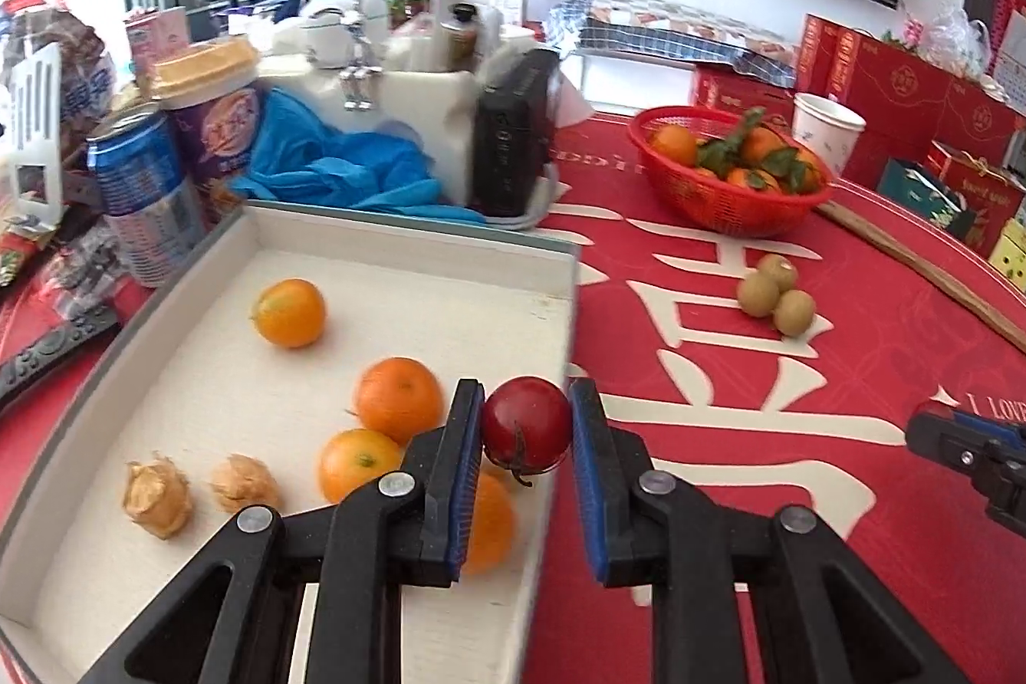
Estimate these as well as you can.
[request] So the gripper opens to 4.6 cm. Is the red cherry tomato at column 526, row 425 narrow enough for it? Yes or no?
[reply] yes
[request] In comparison to the grey-walled white tray at column 413, row 259, how is the red cherry tomato at column 526, row 425 placed relative to the camera: closer or farther?
[reply] closer
[request] On screen, must the red cherry tomato at column 526, row 425 move down or up to reach the grey-walled white tray at column 413, row 259?
[reply] up
